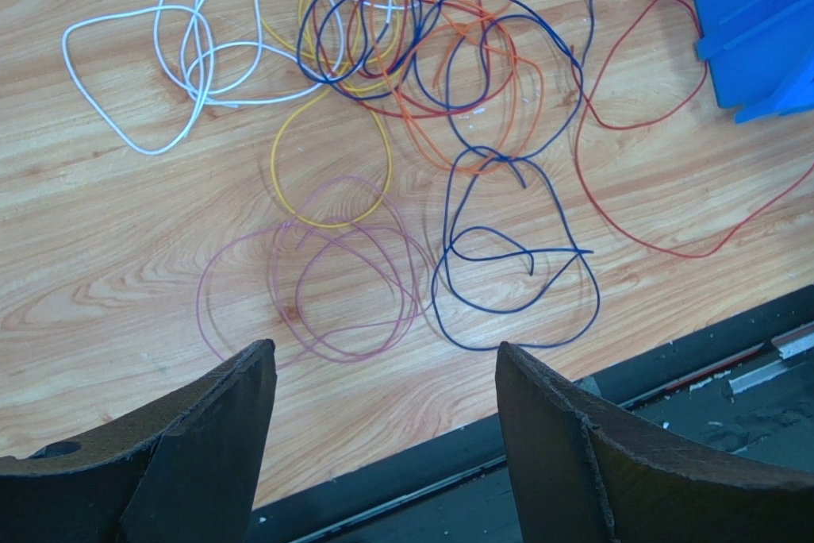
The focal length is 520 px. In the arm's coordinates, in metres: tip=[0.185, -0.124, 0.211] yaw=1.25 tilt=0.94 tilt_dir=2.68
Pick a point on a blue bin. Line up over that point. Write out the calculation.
Blue bin: at (770, 42)
Going straight down, the gripper lands at: (331, 332)
Error right in the picture ≈ 0.296 m
Error up in the picture ≈ 0.204 m
Picture right, in the arm's axes = (cos(yaw), sin(yaw)) = (cos(1.25), sin(1.25)) = (0.315, 0.949)
Picture up, in the arm's axes = (-sin(yaw), cos(yaw)) = (-0.949, 0.315)
Move = error right × picture right + error up × picture up = 0.296 × (0.315, 0.949) + 0.204 × (-0.949, 0.315) = (-0.100, 0.345) m
Goal = tip + move = (0.185, -0.124) + (-0.100, 0.345) = (0.085, 0.221) m
Length of the move = √((-0.100)² + 0.345²) = 0.359 m
Lined up before the move (within 0.02 m)? 0.359 ≥ 0.02, so no
